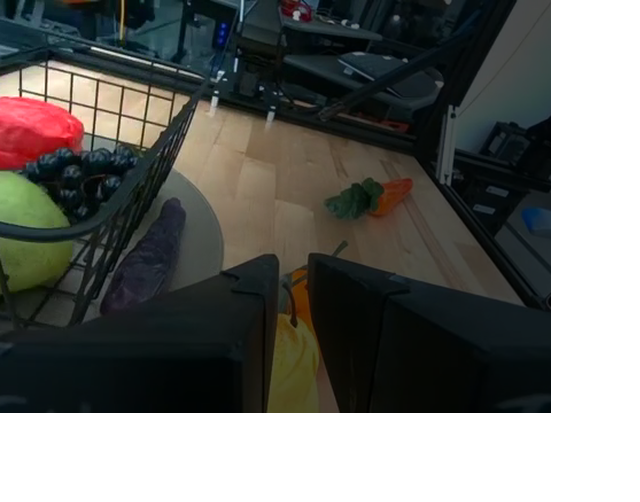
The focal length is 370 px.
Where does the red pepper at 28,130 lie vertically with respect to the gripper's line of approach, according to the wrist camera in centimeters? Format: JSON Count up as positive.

{"up_cm": 1.4}

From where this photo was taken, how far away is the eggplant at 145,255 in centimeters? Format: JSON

{"value_cm": 25.6}

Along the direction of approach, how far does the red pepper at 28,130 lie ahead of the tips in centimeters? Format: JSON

{"value_cm": 21.4}

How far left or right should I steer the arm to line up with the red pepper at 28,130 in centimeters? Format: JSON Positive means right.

{"right_cm": -20.3}

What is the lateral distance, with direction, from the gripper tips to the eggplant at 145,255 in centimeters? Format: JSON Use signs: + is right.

{"right_cm": -8.9}

